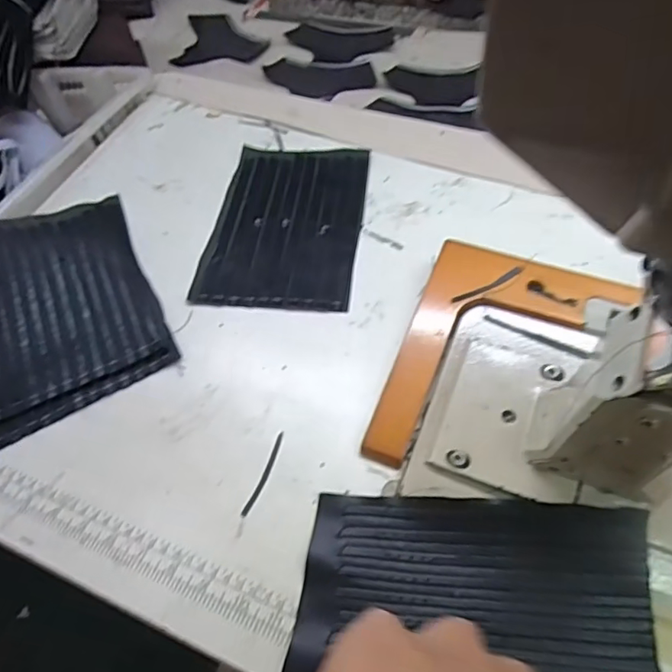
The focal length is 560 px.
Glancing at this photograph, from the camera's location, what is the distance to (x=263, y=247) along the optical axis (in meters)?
0.530

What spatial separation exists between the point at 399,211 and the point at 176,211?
0.222 m

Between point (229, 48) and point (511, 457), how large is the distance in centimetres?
80.5

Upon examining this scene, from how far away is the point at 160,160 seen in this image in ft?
1.971

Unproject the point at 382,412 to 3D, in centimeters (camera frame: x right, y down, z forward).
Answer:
(3.5, 5.7, 41.7)

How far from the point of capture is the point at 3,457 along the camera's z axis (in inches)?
16.92

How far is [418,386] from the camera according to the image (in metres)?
0.423

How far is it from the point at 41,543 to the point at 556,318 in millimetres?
411

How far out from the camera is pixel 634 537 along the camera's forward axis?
0.347 meters

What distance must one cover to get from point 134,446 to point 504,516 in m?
0.274

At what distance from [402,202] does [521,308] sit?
0.562ft

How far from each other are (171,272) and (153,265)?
2.1cm

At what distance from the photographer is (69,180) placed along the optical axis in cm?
60.2

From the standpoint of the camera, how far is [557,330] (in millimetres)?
425

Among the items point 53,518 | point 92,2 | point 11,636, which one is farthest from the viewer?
point 11,636

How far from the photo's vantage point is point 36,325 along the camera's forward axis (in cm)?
48.7

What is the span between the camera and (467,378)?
412 mm

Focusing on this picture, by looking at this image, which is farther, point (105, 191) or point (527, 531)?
point (105, 191)

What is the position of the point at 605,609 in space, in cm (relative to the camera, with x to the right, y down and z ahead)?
(16.6, 16.8, 34.2)

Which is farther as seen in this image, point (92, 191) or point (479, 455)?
point (92, 191)

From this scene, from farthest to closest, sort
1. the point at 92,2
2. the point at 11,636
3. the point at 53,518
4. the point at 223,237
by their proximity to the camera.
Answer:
the point at 11,636
the point at 92,2
the point at 223,237
the point at 53,518

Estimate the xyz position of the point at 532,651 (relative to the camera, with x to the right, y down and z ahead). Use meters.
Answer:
(0.119, 0.191, 0.337)
